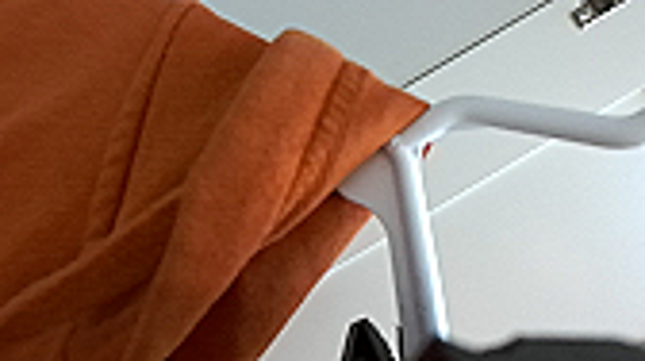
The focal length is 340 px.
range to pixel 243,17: 33.2 cm.
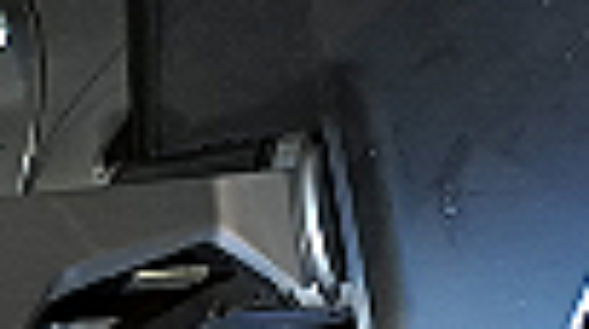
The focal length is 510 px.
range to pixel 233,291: 26.8 cm.
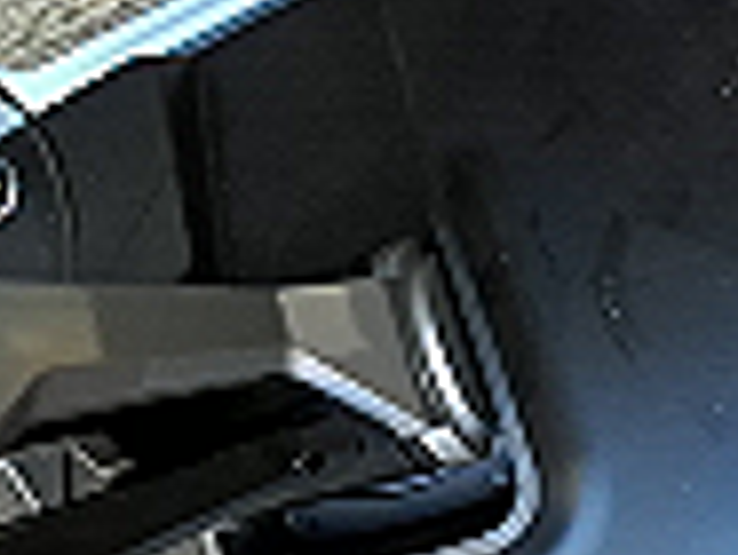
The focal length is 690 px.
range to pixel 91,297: 18.3 cm.
